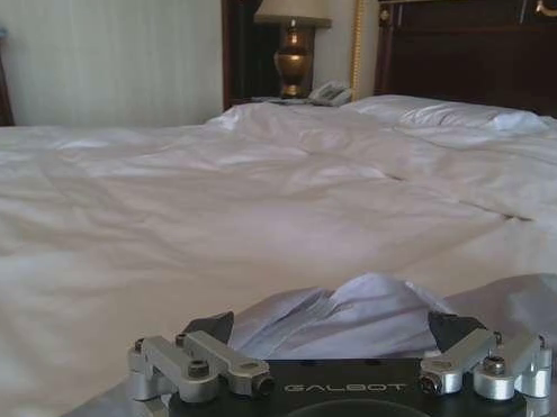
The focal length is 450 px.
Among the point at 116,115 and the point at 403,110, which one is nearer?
the point at 403,110

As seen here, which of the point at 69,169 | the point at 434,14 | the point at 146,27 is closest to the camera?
the point at 69,169

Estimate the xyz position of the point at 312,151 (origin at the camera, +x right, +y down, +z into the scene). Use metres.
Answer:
(0.093, -0.156, 1.209)

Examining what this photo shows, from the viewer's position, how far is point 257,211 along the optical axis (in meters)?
0.710

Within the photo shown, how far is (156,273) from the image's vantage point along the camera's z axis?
0.515 m

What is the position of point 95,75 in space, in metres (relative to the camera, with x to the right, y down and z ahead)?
(-1.290, -0.937, 3.231)

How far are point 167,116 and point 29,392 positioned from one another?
11.285ft

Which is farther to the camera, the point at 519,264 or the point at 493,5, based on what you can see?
the point at 493,5

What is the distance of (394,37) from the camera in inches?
85.25

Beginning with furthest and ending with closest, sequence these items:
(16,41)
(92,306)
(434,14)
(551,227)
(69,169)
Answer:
(16,41) > (434,14) > (69,169) > (551,227) > (92,306)

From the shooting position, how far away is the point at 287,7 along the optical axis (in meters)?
2.341

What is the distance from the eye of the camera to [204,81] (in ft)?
12.108

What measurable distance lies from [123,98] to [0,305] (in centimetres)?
319.3

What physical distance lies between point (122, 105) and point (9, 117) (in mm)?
907

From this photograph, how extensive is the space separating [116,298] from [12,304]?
97 mm

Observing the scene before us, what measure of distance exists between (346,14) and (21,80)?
2.123 m

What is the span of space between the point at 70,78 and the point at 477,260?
3241 millimetres

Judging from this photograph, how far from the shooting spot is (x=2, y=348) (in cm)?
39.0

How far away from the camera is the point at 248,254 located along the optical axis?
58.3cm

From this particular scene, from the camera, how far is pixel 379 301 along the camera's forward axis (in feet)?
1.227

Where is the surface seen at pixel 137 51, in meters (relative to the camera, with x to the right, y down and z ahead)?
(-1.026, -1.155, 3.342)

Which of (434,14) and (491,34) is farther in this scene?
(434,14)

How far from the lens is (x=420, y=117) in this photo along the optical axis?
1.676 metres
